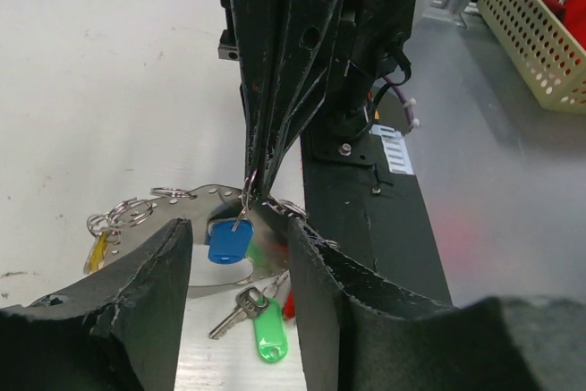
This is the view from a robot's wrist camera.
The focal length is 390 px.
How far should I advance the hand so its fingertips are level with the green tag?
Ignoring sideways offset, the green tag is ahead of the fingertips along the approach axis by 0.025 metres.

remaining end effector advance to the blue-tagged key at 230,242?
The approach depth from the fingertips to the blue-tagged key at 230,242 is about 0.028 metres.

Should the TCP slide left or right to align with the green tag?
The green tag lies to the gripper's right.

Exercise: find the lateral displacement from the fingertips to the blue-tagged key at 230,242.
Laterally, the blue-tagged key at 230,242 lies away from the gripper tips by 0.005 metres left.

